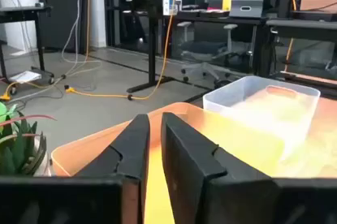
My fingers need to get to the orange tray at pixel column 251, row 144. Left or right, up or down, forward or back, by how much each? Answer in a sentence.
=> Move the gripper 15.7 cm to the right, 15.4 cm down and 21.8 cm forward.
